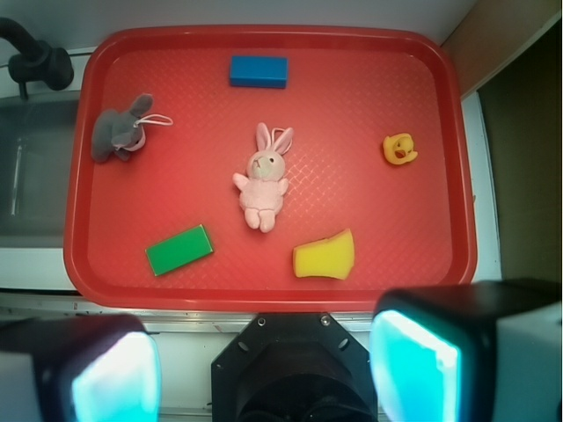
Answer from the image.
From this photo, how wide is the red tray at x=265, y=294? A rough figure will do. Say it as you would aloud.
Forty centimetres
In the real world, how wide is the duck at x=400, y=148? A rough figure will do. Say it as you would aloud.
Three centimetres
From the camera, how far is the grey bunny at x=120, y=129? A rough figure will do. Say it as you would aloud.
Twenty-seven centimetres
